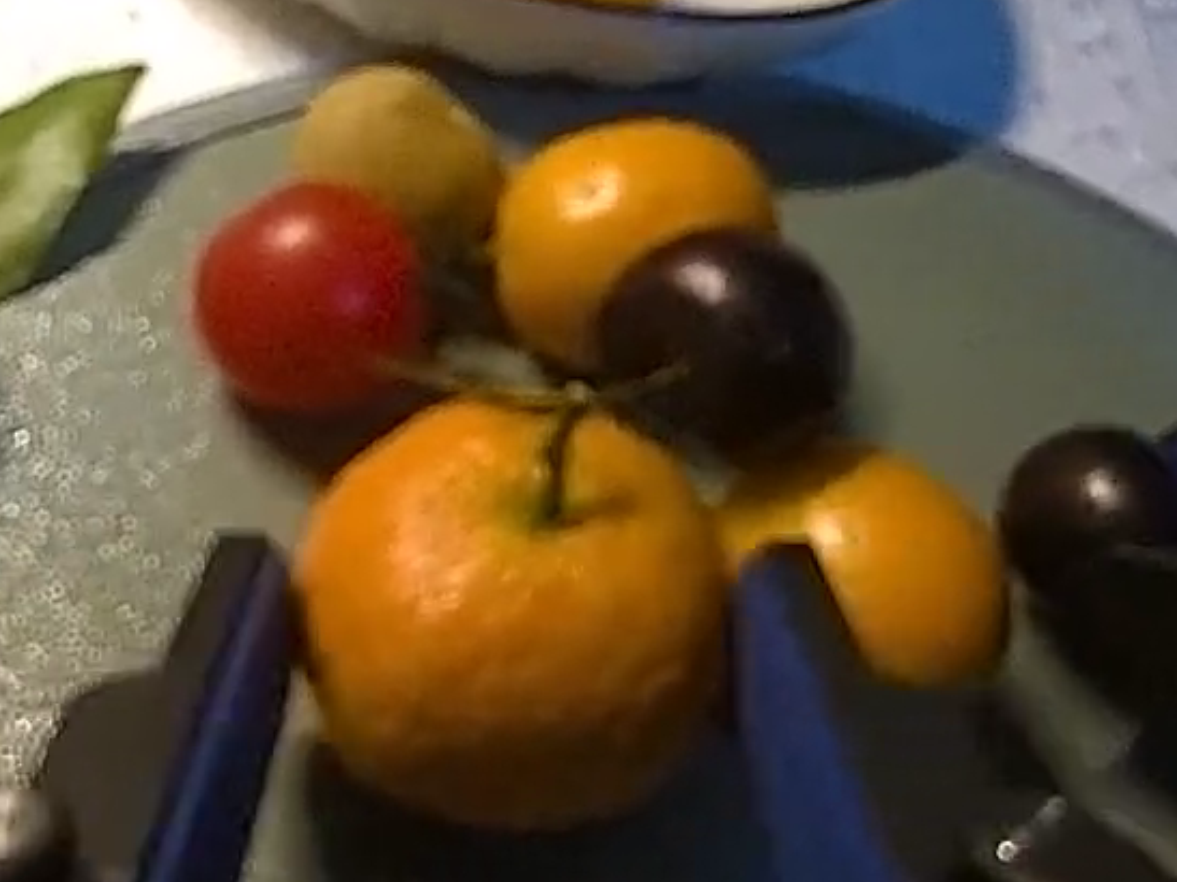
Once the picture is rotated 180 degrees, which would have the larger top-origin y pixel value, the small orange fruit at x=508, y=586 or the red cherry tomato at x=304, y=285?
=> The red cherry tomato
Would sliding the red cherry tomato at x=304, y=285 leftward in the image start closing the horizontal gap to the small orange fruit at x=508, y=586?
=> No
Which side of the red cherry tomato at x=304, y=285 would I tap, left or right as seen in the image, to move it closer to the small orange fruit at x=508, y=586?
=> Left
